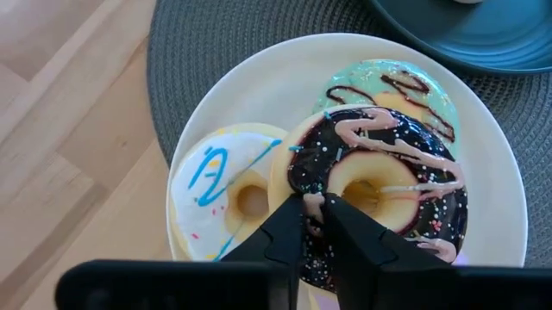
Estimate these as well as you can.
- Where is the round black plate seen at 487,37 vertically relative to where my hand is pointing, in the wrist camera image, in mm?
- Up: 69 mm
- Say whether the arm needs to shift left or right to align with the chocolate-iced donut seen at 359,146.
- Right
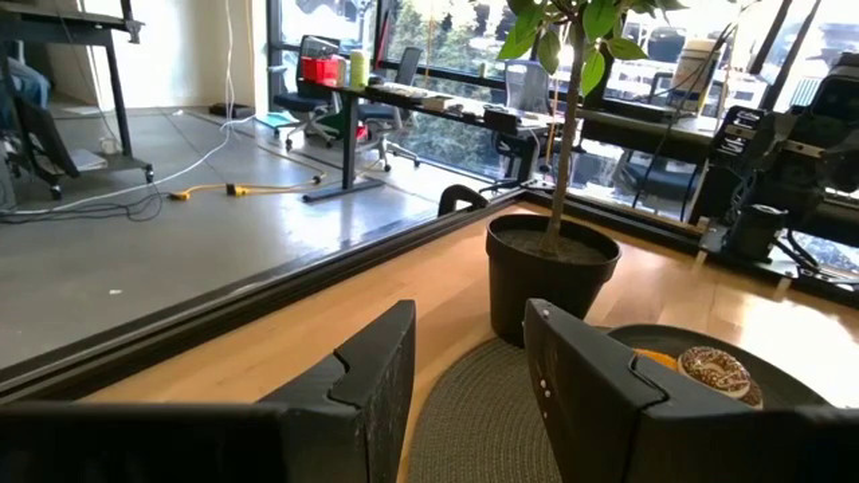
- Where is the chocolate-iced donut seen at 708,364 vertically relative to where my hand is pointing, in the wrist camera image, in mm?
- Down: 148 mm
- Say whether the arm needs to shift left or right to align with the chocolate-iced donut seen at 708,364.
- Right
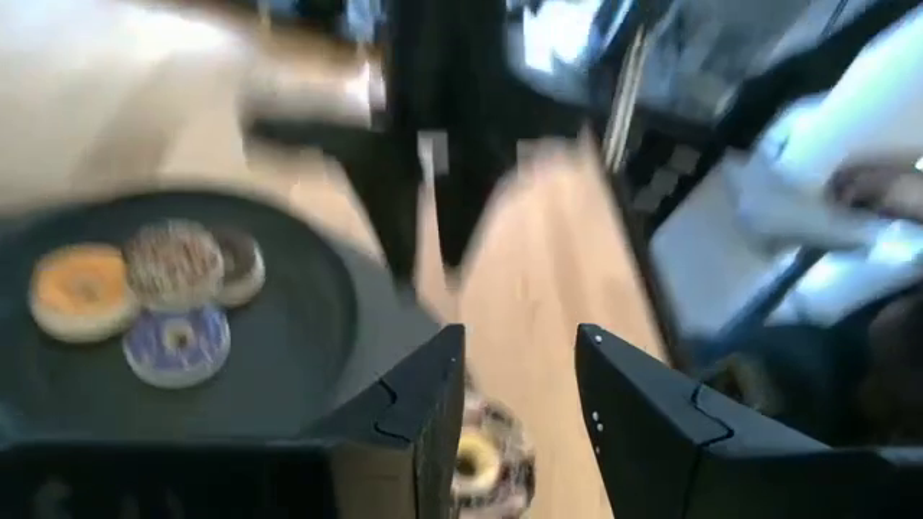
- Where is the yellow donut seen at 476,454 vertically relative to where my hand is pointing, in the wrist camera image, in mm?
- Down: 161 mm
- Say whether the arm needs to shift left or right to align with the chocolate-iced donut seen at 175,258.
- Left
